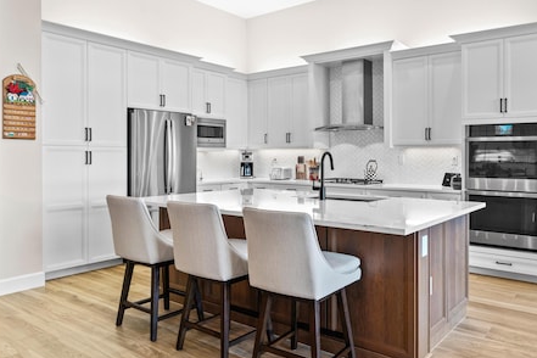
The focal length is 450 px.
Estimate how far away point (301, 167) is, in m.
6.832
